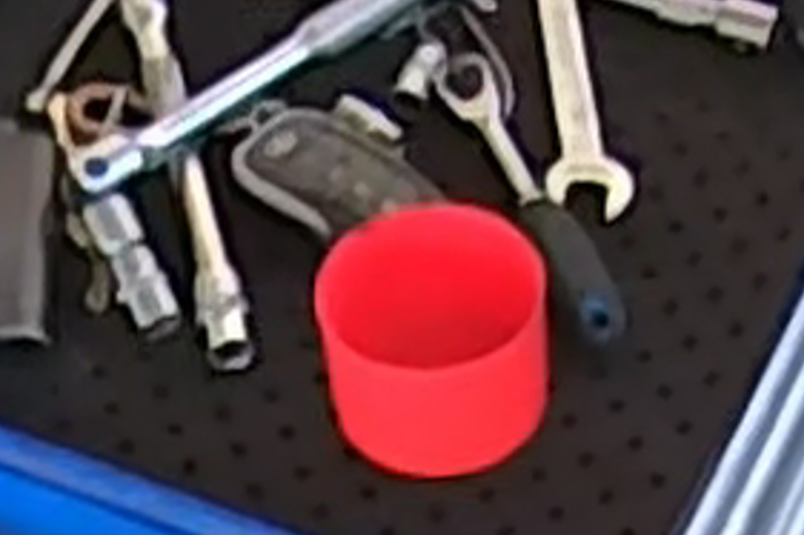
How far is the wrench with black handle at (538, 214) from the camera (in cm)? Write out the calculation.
Endpoints: (448, 54), (618, 337)
True size ~ 10.7 cm
Size in pixels = sqrt((618 - 448)**2 + (337 - 54)**2) = 330 px
Focal length ~ 2180 px
Distance from the camera = focal length * true size / size in pixels = 2180 * 10.7 / 330 = 70.7 cm
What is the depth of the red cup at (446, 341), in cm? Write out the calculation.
Endpoints: (432, 203), (432, 481)
True size ~ 8.3 cm
Size in pixels = 481 - 203 = 278 px
Distance from the camera = focal length * true size / size in pixels = 2180 * 8.3 / 278 = 65.1 cm
